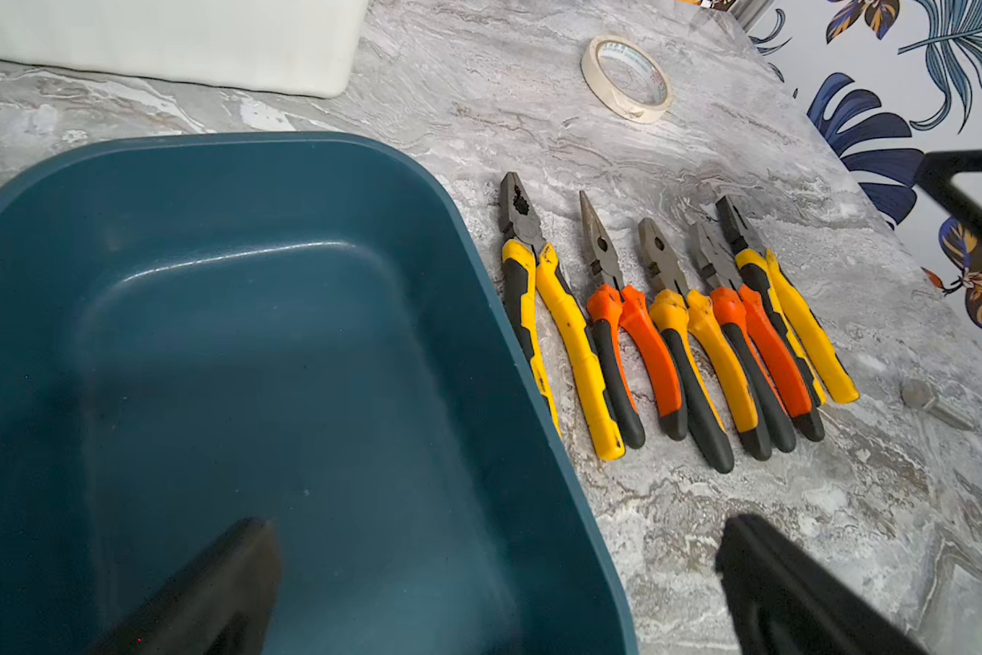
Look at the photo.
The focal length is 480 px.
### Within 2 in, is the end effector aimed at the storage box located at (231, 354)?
no

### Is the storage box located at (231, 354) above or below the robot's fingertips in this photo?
above

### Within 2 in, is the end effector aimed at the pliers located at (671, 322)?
no

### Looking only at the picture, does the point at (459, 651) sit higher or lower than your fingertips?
lower

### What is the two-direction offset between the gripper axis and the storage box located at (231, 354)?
left 4.6 in; down 1.4 in

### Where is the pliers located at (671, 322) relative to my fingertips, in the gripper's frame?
right 4.3 in; down 3.1 in; forward 8.0 in

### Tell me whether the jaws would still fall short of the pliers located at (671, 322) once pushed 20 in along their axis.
no

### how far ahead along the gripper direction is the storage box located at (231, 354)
around 4.3 in

